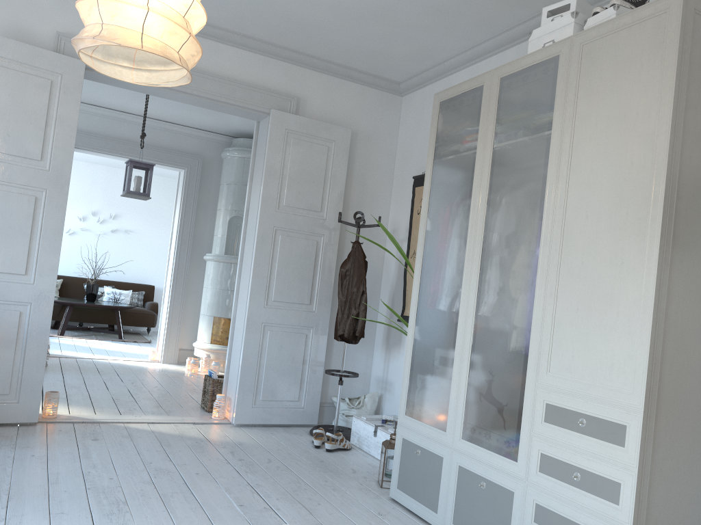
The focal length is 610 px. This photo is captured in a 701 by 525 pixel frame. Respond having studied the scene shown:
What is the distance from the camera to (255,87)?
4470 millimetres

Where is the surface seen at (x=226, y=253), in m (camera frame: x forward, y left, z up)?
(7.06, 1.44, 0.23)

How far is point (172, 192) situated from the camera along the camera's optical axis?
1108cm

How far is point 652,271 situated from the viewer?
6.52 ft

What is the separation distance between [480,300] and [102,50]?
3.85 metres

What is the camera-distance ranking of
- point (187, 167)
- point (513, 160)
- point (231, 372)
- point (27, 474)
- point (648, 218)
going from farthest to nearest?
point (187, 167), point (513, 160), point (231, 372), point (27, 474), point (648, 218)

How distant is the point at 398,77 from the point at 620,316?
3.30m

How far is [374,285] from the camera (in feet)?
16.4

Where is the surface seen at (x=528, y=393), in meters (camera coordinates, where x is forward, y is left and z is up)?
(2.41, -0.71, -0.48)

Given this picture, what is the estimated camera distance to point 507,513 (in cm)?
244

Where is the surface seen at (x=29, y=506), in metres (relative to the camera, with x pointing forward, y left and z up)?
(2.56, 1.35, -0.98)

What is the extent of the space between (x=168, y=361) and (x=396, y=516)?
484cm

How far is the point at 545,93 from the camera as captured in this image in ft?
17.2

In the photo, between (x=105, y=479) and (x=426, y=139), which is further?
(x=426, y=139)

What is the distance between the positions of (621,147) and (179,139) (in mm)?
6006

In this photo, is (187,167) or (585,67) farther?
(187,167)

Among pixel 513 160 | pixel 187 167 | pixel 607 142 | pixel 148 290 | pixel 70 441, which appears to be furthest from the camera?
pixel 148 290

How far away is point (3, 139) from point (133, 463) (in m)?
2.09

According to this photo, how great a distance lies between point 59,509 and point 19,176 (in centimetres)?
212

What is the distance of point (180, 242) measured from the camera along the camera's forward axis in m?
7.20

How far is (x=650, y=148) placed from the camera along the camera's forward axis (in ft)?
6.73

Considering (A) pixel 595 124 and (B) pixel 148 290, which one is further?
(B) pixel 148 290

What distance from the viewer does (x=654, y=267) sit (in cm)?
198
